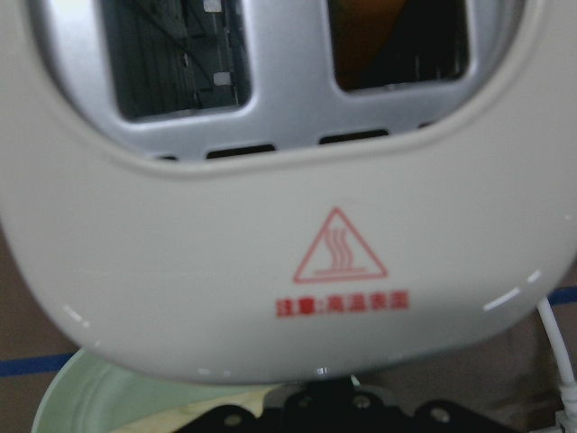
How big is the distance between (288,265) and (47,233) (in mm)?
46

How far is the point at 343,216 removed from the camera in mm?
78

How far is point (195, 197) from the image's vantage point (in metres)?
0.08

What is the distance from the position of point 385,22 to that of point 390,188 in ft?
0.12

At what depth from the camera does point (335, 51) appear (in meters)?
0.08

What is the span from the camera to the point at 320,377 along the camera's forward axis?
8.5 centimetres

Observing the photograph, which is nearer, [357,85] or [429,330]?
[429,330]

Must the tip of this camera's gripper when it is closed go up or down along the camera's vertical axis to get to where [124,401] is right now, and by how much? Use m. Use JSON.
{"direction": "down", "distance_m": 0.050}

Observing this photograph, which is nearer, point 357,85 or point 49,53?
point 49,53

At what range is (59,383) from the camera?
8.83 inches

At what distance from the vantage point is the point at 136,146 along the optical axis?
3.12 inches

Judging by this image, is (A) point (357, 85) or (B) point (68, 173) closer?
(B) point (68, 173)

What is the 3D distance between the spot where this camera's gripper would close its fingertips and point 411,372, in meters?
0.12

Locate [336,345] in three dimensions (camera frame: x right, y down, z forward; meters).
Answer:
(0.009, 0.025, 0.082)

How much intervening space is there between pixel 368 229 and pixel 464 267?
0.79 inches

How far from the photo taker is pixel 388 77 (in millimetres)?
103

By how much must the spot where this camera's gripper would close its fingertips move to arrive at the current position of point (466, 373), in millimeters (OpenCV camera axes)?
(94, 36, 91)

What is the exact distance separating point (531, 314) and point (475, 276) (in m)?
0.20

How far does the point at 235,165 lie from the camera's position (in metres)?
0.08

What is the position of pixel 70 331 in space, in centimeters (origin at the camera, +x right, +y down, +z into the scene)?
(-4.4, 2.3, 8.3)

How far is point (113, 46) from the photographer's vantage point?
0.273 ft

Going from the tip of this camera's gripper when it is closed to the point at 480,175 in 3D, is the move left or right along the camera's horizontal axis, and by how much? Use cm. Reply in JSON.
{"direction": "right", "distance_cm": 2.4}

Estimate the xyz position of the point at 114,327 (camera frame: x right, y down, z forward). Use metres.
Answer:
(-0.034, 0.022, 0.081)
